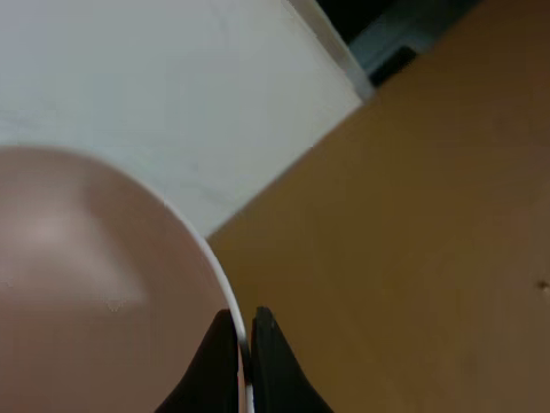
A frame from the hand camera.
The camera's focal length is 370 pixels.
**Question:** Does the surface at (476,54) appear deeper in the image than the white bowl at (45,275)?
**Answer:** yes

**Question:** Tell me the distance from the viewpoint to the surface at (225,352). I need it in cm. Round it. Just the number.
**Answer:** 7

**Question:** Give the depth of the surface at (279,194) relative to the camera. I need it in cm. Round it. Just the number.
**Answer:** 55

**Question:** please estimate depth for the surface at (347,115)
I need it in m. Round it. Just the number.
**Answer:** 0.52

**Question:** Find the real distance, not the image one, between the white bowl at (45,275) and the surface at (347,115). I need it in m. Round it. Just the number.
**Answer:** 0.46

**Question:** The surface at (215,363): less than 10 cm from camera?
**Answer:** yes

